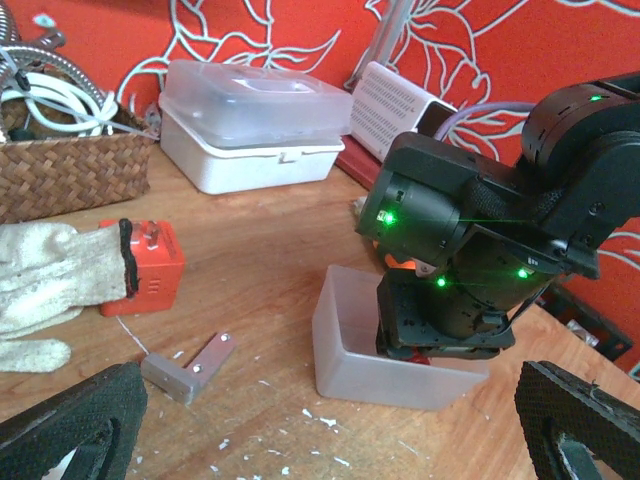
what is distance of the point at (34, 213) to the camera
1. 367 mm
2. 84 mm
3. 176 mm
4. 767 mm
1
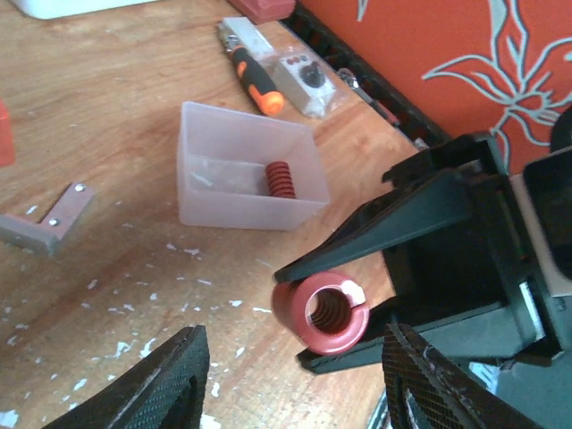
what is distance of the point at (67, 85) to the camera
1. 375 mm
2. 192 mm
1
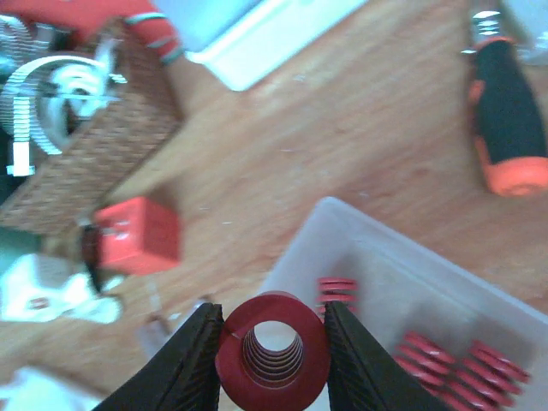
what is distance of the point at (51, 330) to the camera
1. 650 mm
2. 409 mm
2
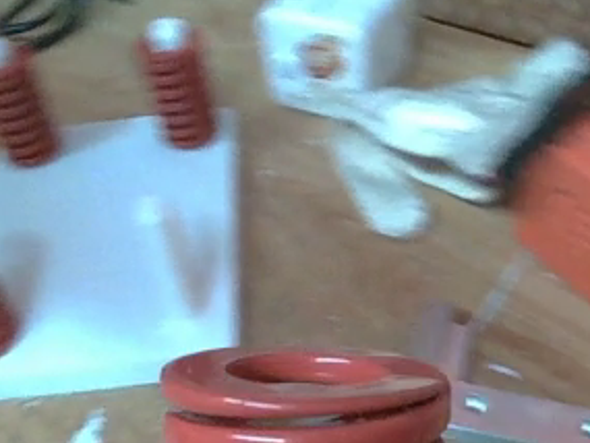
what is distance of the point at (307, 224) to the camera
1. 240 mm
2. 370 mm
2
